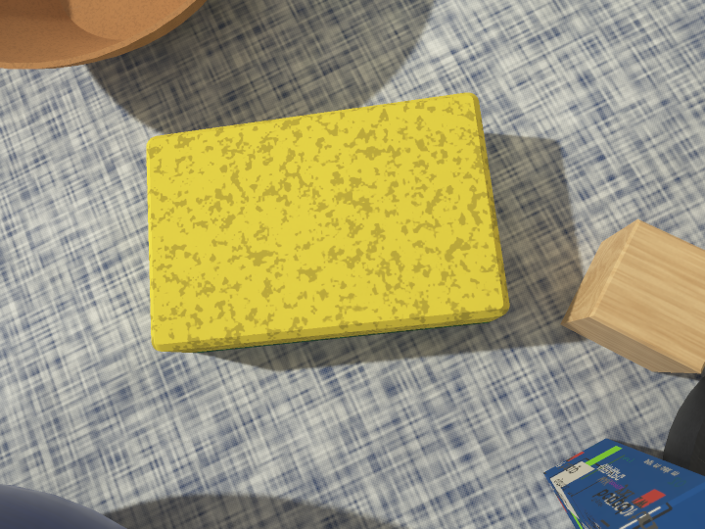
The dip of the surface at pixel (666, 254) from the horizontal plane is 0 degrees.
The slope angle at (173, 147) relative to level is 0 degrees.
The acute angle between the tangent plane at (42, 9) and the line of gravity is 43 degrees.
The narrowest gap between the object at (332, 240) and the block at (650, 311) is 2.1 cm.
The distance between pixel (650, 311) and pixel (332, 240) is 8.9 cm.
